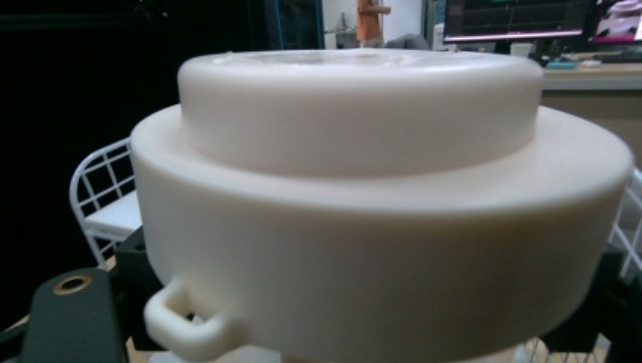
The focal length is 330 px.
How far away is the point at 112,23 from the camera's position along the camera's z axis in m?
1.155

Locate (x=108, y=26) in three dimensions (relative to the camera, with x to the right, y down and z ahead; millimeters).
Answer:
(-754, -551, 1160)

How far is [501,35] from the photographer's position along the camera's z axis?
5.153 ft

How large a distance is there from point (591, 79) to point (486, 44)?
22.08 inches

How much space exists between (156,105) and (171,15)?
0.371 metres

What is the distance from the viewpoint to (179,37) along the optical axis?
1.285 meters

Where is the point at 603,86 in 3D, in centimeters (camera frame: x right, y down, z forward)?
(99.8, -33.3, 115.3)

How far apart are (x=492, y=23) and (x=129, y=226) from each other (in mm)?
1807

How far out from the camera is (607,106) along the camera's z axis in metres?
1.177

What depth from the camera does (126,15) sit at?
3.952 ft

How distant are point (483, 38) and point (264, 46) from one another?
1.072 m

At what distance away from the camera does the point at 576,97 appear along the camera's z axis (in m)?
1.203

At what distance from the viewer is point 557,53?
4.801ft

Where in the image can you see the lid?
(379,210)

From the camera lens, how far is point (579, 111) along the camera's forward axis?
47.79 inches
